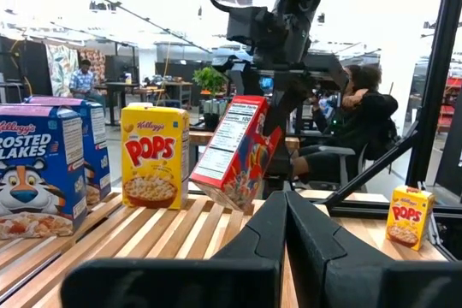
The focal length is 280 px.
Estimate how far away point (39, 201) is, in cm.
25.8
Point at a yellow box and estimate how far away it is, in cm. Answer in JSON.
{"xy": [154, 125], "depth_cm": 31.5}
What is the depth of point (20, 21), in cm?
415.3
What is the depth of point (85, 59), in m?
4.73
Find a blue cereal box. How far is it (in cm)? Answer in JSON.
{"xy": [90, 110], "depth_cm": 31.8}
